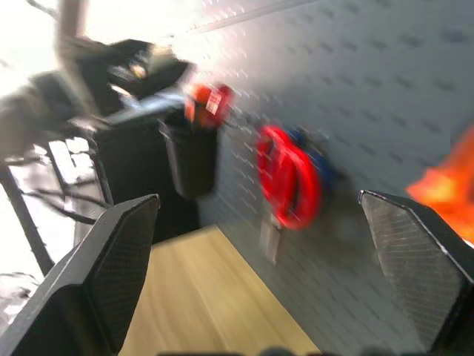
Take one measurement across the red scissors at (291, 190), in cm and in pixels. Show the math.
True size ≈ 9.8 cm
Edges: (276, 126), (301, 227)
Apparent size = √((301 − 276)² + (227 − 126)²) = 104 px
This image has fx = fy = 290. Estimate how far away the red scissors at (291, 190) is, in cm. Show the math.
Depth = focal length × true size ÷ apparent size = 290 × 9.8 ÷ 104 = 27.3 cm
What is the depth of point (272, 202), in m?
0.291
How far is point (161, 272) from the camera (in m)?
0.505
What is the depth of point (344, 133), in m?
0.227
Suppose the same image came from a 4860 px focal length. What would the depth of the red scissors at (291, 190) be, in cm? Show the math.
Depth = focal length × true size ÷ apparent size = 4860 × 9.8 ÷ 104 = 458.0 cm
